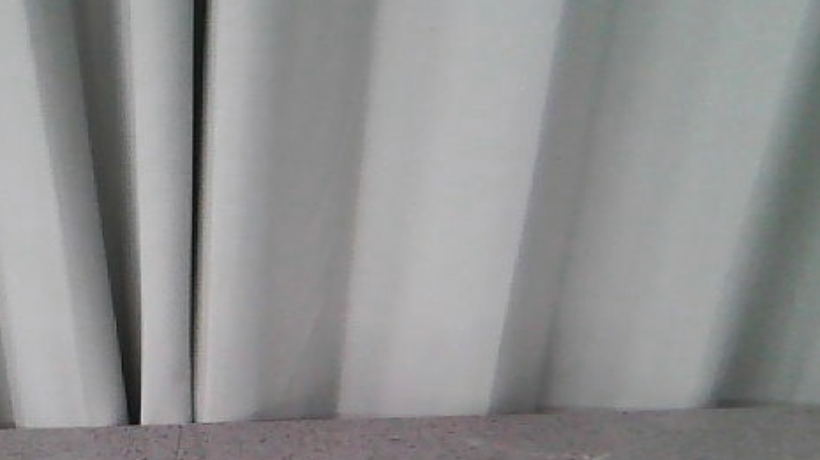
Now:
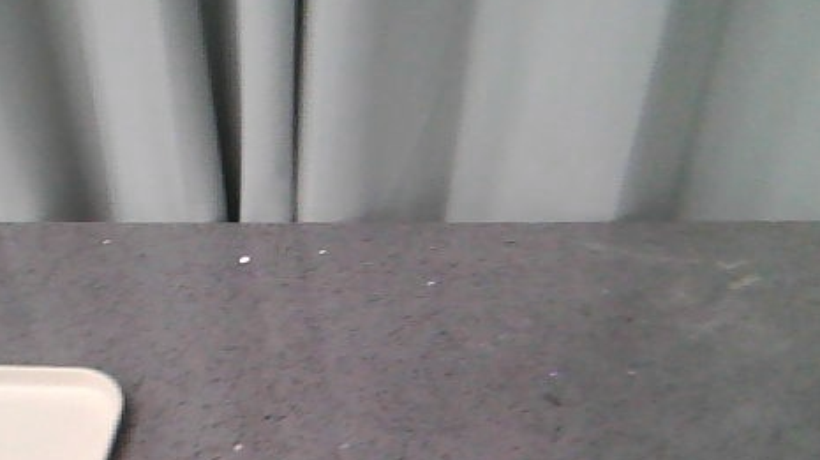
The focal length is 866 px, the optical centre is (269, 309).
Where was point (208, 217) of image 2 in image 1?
[106, 421]
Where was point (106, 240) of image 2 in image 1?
[3, 450]
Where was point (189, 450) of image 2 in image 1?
out of view
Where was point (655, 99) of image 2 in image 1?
[512, 309]
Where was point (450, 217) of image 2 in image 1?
[340, 413]
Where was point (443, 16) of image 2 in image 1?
[319, 237]
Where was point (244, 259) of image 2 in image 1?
out of view
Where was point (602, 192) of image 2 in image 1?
[476, 385]
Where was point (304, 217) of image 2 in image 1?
[199, 417]
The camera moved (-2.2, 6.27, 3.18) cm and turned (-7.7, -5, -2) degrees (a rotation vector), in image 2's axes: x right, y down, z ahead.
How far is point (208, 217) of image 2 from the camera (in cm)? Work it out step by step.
Match in image 1: (106, 421)
Lens distortion: small
With the camera's turn undone = (106, 421) rotated by (7.7, 5, 2) degrees = (183, 299)
Shift in y = 299 - 217 = 82 px
Pixels from centre = 299 - 309 = -10 px
Depth = (focal length · move down - pixels from centre · move ahead) / shift = (866 · 6.27 - (-10) · 3.18) / 82 = (5429.82 - (-31.8)) / 82 = 5461.62 / 82 = 66.6 cm
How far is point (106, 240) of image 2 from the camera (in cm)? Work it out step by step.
Match in image 1: (3, 450)
Lens distortion: small
With the camera's turn undone = (3, 450) rotated by (7.7, 5, 2) degrees = (84, 323)
Shift in y = 323 - 240 = 83 px
Pixels from centre = 323 - 309 = 14 px
Depth = (focal length · move down - pixels from centre · move ahead) / shift = (866 · 6.27 - 14 · 3.18) / 83 = (5429.82 - 44.52) / 83 = 5385.3 / 83 = 64.9 cm
